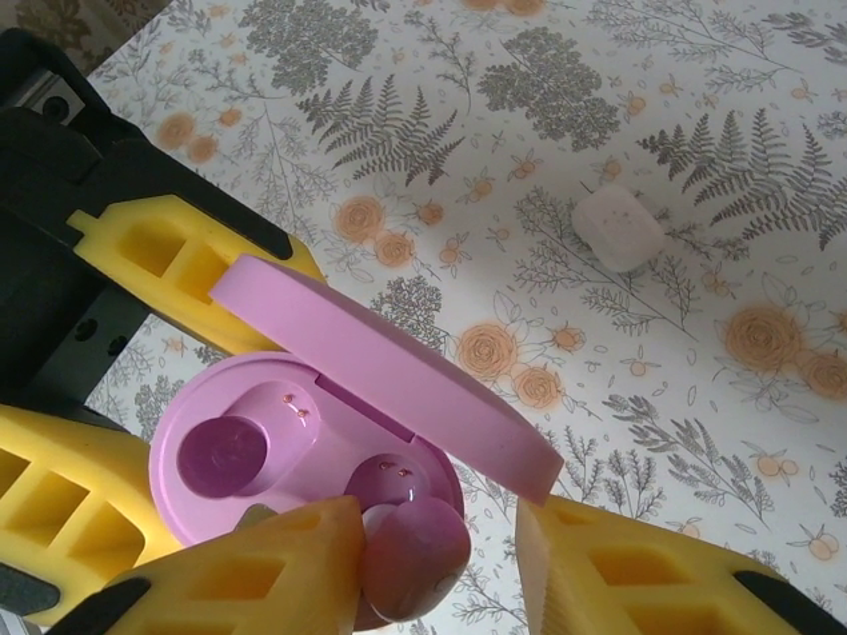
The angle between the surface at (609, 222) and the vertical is 82°.
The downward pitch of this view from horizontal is 68°.
